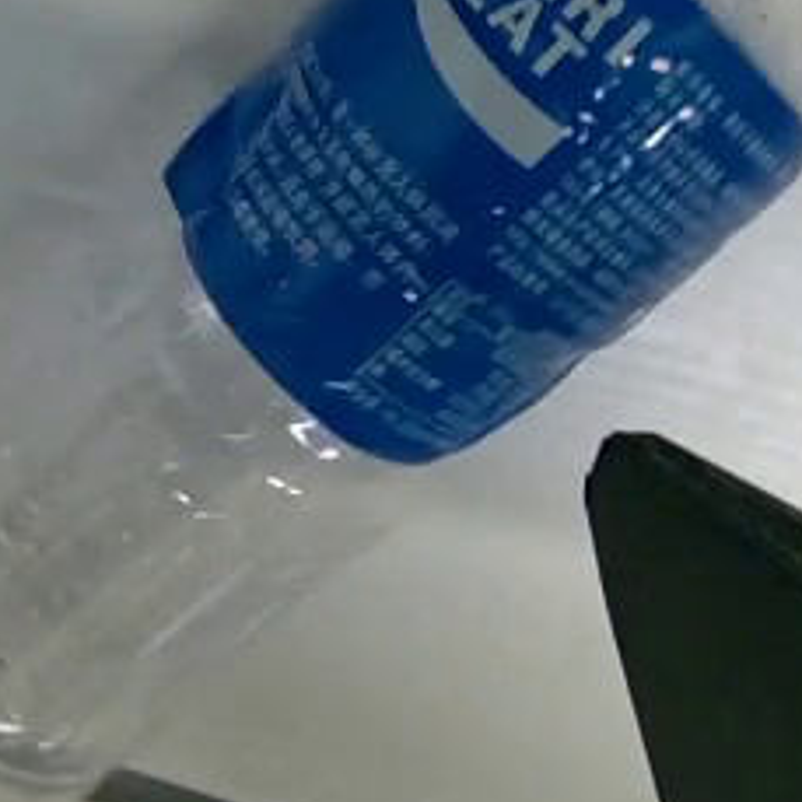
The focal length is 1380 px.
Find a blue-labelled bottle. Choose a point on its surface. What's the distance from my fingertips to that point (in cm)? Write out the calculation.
Where the fingertips would meet: at (178, 456), depth ≈ 14.9 cm
Blue-labelled bottle: at (572, 78), depth ≈ 16.0 cm
Ahead = object depth - fingertip depth = 16.0 - 14.9 = 1.1 cm
Right of the fingertips ≈ 4.6 cm
Down from the fingertips ≈ -4.2 cm
Distance = sqrt(ahead^2 + right^2 + down^2) = sqrt(1.1^2 + 4.6^2 + (-4.2)^2) = 6.3 cm
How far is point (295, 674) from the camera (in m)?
0.267
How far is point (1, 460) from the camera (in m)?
0.268
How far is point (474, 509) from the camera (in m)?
0.245
